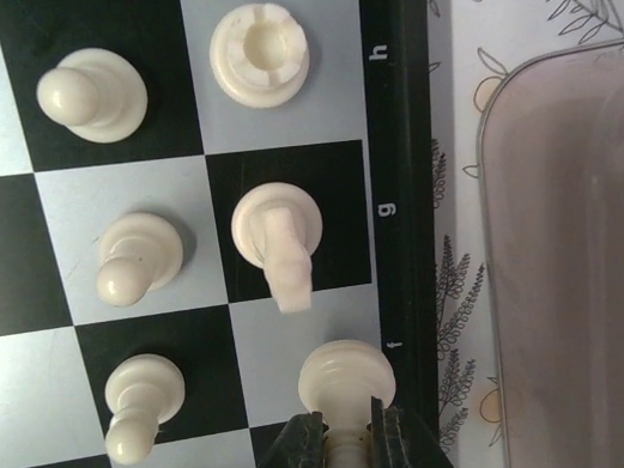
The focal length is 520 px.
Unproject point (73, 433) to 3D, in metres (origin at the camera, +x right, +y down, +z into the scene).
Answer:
(-0.052, 0.044, 0.114)

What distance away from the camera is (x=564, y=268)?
0.097 m

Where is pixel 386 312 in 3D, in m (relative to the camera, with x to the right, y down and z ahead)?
(0.017, 0.018, 0.116)

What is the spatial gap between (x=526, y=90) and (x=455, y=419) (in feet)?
0.307

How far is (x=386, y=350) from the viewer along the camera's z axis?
0.118m

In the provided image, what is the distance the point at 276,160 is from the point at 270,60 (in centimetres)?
1.9

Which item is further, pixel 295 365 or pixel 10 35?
pixel 295 365

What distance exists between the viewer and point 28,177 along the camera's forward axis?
0.100 metres

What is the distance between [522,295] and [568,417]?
1.14 inches

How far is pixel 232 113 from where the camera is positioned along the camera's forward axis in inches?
4.00

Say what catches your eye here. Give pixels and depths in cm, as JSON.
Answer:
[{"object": "rook", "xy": [259, 54], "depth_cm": 9.5}, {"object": "knight", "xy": [277, 236], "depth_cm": 8.3}]

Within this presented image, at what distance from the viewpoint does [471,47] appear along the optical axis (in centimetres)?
12.0

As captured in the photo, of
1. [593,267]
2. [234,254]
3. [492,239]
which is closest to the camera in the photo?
[593,267]

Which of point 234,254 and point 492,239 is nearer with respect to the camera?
point 234,254

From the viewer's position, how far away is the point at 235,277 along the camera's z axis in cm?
11.0

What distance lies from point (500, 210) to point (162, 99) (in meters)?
0.080

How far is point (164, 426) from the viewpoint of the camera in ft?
0.381

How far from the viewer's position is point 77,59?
0.092 metres
